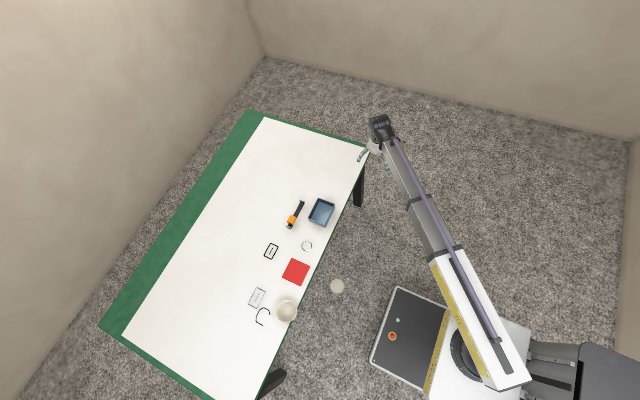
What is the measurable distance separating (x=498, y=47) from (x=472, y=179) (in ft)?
3.245

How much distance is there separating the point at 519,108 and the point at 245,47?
2.664 meters

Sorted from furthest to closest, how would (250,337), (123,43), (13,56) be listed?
(123,43) > (13,56) > (250,337)

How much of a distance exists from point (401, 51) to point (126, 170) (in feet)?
8.125

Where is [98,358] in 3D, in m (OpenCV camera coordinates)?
(-1.636, 1.171, 2.068)

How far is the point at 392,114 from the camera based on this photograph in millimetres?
2660

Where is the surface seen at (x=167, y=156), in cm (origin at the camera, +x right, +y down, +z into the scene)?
(-135.7, -38.7, 249.1)

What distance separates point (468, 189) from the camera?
2.260 m

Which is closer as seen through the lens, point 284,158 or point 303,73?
point 284,158

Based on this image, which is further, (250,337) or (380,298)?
(380,298)

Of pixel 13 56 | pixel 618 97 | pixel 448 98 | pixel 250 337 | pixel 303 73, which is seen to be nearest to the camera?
pixel 250 337

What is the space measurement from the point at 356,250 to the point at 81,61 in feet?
7.097

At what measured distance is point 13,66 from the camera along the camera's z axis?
1.434 meters

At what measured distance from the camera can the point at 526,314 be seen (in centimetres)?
185.3

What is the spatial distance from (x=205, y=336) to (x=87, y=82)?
1.707m

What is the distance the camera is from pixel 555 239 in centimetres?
202.4

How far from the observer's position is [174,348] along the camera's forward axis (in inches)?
52.01

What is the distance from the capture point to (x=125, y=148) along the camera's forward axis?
2118 mm

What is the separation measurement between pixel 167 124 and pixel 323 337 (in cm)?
211.5

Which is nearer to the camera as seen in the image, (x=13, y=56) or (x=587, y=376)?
(x=587, y=376)

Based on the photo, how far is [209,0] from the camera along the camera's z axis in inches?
91.71

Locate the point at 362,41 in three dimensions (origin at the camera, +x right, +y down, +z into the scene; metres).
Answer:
(0.383, -1.428, 2.523)

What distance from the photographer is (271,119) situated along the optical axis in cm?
183.1
